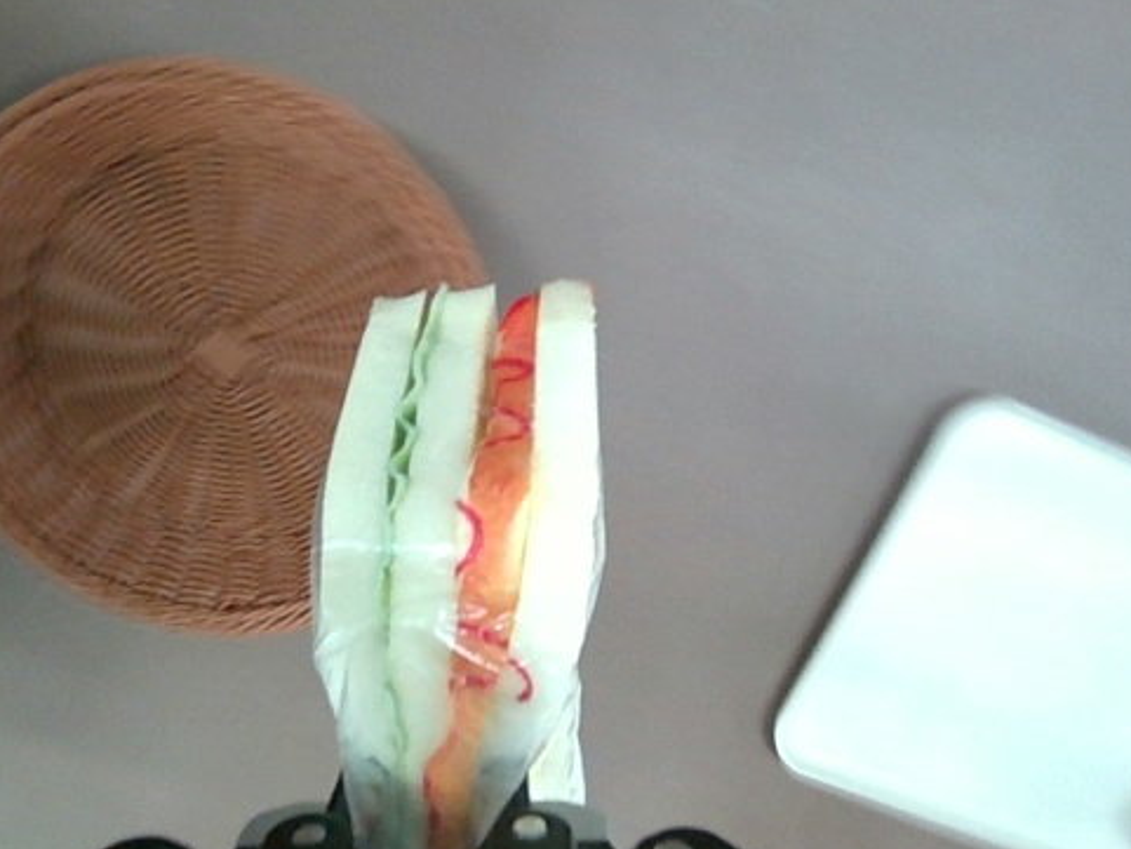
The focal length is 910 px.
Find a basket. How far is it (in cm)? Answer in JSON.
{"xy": [149, 259], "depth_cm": 48.0}
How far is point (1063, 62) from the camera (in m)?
0.476
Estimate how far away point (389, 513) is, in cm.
13.1
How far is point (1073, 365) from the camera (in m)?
0.518
